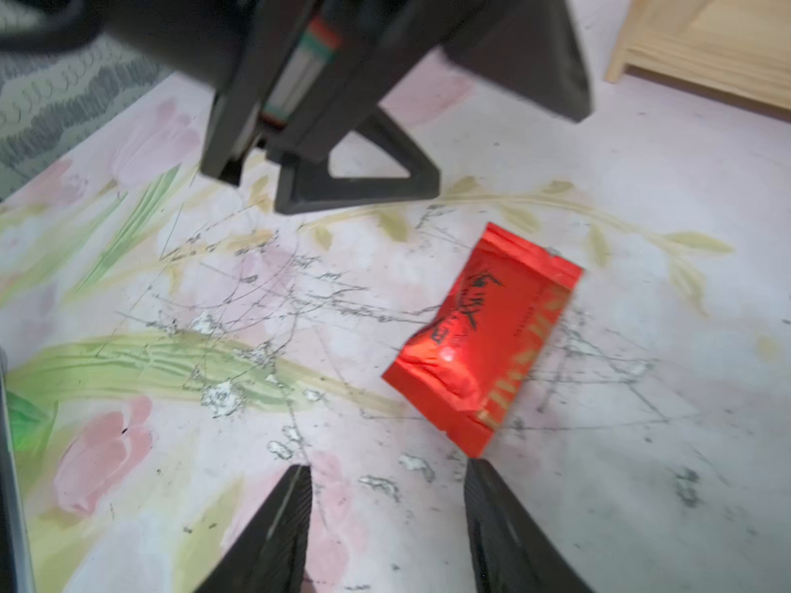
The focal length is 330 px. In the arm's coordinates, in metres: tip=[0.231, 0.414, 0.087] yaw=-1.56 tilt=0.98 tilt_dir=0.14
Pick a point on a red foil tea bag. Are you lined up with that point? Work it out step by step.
Red foil tea bag: pixel (461, 367)
Where the gripper would land if it went straight down: (415, 483)
Error right in the image ≈ 0.025 m
Error up in the image ≈ 0.045 m
Image right, in the arm's axes = (cos(yaw), sin(yaw)) = (cos(-1.56), sin(-1.56)) = (0.011, -1.000)
Image up, in the arm's axes = (-sin(yaw), cos(yaw)) = (1.000, 0.011)
Move = error right × image right + error up × image up = 0.025 × (0.011, -1.000) + 0.045 × (1.000, 0.011) = (0.045, -0.025) m
New position = tip + move = (0.231, 0.414) + (0.045, -0.025) = (0.276, 0.389) m
Distance to move = √(0.045² + (-0.025)²) = 0.051 m
Lined up (within 0.02 m)? 0.051 ≥ 0.02, so no
